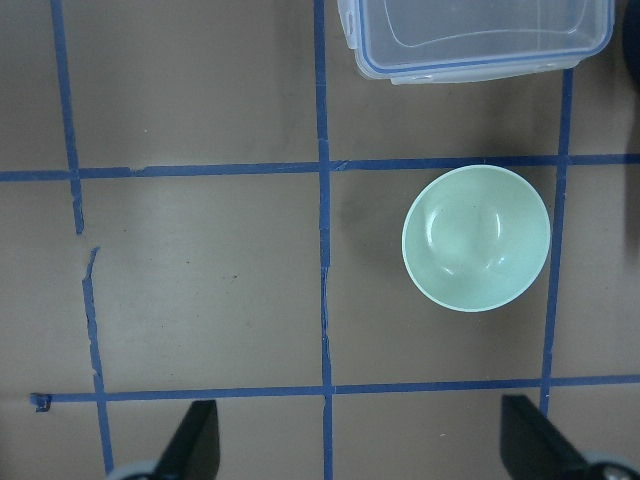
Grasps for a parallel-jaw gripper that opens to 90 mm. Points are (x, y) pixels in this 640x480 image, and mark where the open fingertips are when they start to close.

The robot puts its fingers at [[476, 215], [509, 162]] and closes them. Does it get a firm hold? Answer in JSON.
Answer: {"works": true}

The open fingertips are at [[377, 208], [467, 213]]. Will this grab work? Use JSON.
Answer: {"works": true}

